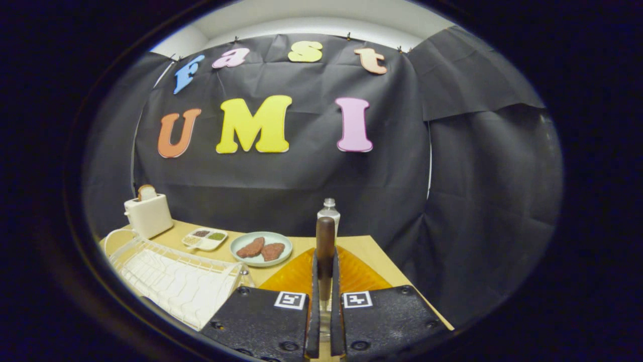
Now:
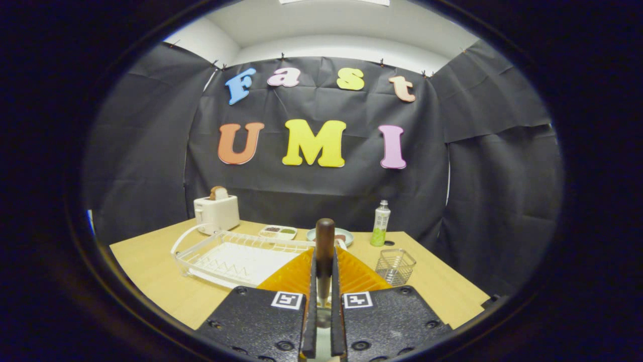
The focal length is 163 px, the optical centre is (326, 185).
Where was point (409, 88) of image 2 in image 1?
[379, 60]
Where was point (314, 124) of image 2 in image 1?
[253, 102]
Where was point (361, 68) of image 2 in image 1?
[321, 41]
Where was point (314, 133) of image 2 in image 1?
[252, 113]
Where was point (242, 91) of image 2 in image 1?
[187, 78]
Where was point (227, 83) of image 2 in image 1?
[176, 73]
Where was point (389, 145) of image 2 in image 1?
[349, 121]
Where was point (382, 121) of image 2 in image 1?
[341, 95]
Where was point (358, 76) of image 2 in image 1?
[315, 48]
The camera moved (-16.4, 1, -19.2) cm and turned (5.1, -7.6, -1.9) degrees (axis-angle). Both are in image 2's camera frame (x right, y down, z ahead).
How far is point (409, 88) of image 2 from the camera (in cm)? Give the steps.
Same point in image 1: (379, 60)
Lens distortion: too large to triangulate
Depth by eye: about 83.6 cm
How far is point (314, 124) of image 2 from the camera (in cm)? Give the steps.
Same point in image 1: (253, 102)
Lens distortion: too large to triangulate
Depth by eye: about 84.6 cm
